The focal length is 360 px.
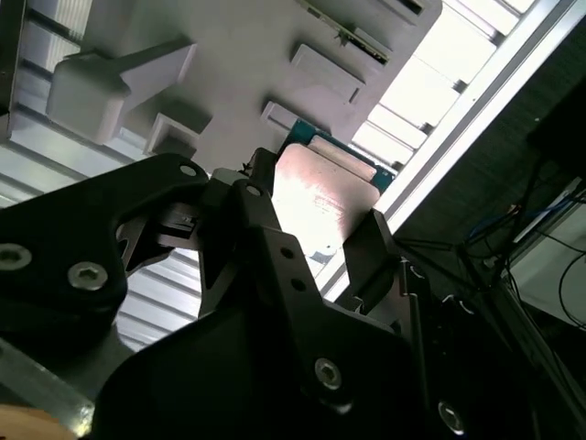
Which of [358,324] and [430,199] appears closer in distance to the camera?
[358,324]

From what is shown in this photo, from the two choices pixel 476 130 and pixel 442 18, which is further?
pixel 476 130

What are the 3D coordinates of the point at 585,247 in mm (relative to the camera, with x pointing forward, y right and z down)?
(1179, 966, 102)

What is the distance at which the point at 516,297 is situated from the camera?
1.06 meters

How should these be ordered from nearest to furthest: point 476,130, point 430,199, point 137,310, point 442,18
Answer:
1. point 442,18
2. point 476,130
3. point 137,310
4. point 430,199

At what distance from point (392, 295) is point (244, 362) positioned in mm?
63

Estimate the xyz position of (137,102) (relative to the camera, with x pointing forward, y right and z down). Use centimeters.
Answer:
(21.0, -9.0, -6.7)

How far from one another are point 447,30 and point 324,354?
27.6 centimetres

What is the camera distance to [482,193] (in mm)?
1235

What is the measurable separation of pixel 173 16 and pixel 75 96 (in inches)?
5.60

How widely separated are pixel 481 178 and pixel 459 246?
0.24 m

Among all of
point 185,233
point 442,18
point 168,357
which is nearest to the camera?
point 168,357

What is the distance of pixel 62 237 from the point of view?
0.07 m

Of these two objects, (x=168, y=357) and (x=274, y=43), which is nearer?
(x=168, y=357)

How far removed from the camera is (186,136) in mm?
306

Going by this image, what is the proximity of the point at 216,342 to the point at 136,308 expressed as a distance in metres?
0.41

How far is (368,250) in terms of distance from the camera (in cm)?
14.3

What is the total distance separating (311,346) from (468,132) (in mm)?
290

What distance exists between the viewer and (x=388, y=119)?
301 millimetres

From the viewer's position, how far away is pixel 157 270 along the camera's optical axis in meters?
0.40

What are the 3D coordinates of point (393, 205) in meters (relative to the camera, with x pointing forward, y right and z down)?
(0.342, 0.096, -0.011)

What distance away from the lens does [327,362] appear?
0.07m

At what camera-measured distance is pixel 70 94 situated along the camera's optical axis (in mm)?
154
